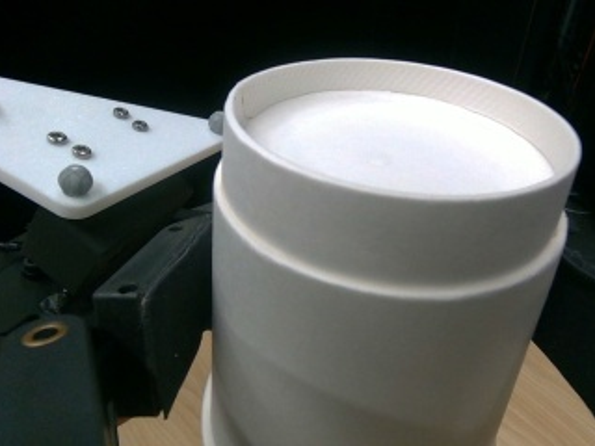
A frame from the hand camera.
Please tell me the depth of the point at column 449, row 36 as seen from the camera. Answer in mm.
1522 mm
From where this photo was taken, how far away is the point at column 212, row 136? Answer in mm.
131 mm
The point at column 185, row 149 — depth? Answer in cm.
12.2 cm
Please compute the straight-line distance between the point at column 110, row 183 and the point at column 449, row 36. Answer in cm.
170.9 cm
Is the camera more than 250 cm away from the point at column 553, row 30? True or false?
False
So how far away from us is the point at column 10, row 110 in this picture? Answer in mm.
109 mm
